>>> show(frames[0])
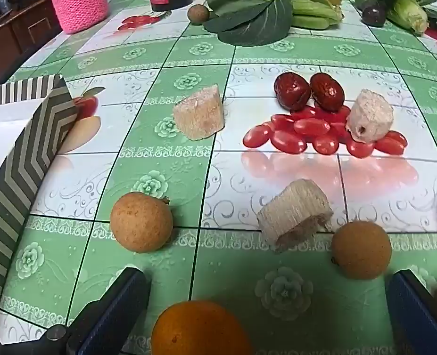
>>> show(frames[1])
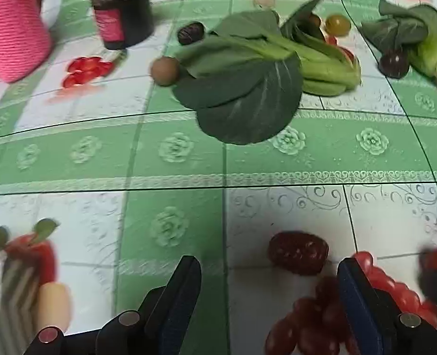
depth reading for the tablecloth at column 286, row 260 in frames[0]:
11.5 centimetres
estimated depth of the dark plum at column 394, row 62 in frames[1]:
19.7 centimetres
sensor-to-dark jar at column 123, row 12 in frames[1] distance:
22.3 centimetres
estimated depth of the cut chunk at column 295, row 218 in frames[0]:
10.0 centimetres
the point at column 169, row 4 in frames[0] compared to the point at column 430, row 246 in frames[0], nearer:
the point at column 430, row 246 in frames[0]
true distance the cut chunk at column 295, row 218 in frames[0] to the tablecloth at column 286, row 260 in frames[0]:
2.4 centimetres
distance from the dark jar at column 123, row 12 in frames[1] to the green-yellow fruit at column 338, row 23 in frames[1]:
19.9 centimetres
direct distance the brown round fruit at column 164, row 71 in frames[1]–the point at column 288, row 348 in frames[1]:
19.1 centimetres
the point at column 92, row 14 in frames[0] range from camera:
33.4 centimetres
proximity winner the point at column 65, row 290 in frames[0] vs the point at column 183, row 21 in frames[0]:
the point at column 65, row 290 in frames[0]
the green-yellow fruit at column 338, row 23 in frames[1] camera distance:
23.1 centimetres
